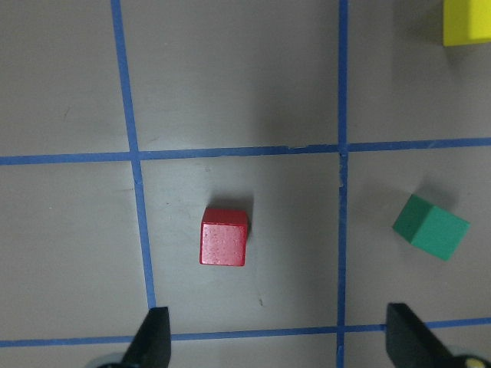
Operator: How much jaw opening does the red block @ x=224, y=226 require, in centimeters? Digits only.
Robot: 4.8
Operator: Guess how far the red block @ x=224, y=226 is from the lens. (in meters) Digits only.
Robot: 0.376
